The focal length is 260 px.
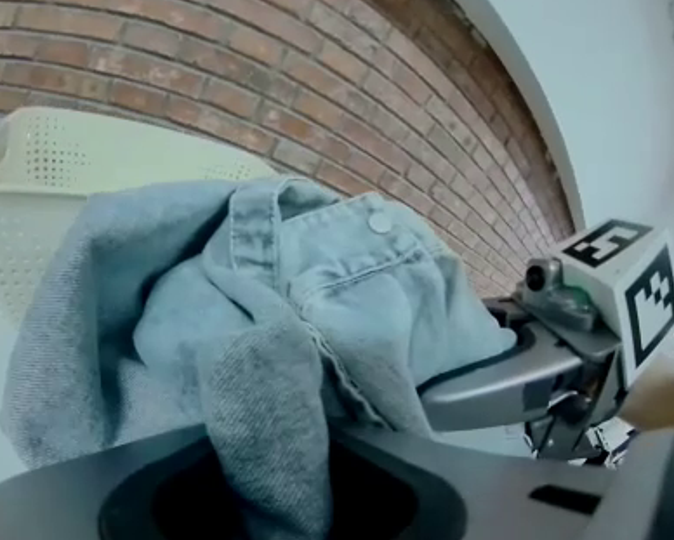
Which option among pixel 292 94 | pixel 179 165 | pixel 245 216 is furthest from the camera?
pixel 292 94

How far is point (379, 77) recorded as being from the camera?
1.804 ft

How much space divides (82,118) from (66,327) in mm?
346

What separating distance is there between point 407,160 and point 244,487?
78.0 centimetres

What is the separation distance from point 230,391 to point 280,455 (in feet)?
0.079

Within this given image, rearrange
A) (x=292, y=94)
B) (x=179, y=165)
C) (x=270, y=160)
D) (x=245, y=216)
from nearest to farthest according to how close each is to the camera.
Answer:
(x=245, y=216) < (x=179, y=165) < (x=292, y=94) < (x=270, y=160)

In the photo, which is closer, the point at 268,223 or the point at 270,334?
the point at 270,334

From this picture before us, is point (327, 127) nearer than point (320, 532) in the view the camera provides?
No

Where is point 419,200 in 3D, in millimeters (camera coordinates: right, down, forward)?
(257, -214, 814)

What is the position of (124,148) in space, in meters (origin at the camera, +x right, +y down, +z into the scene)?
(-0.282, -0.180, 0.273)

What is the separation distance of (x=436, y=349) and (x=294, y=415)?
0.083 m

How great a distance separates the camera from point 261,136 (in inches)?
20.86

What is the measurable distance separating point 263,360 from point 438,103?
79.6cm

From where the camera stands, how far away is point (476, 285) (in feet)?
4.186

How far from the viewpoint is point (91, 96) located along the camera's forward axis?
322 mm

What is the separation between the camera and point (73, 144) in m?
0.219

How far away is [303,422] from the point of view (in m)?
0.067

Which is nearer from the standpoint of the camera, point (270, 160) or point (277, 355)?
point (277, 355)

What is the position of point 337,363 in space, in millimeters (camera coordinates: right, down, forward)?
(1, 35, 95)

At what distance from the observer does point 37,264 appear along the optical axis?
0.109 metres

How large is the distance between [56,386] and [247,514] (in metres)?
0.080

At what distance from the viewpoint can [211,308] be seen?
0.287ft

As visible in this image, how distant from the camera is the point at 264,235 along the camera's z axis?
0.102 metres
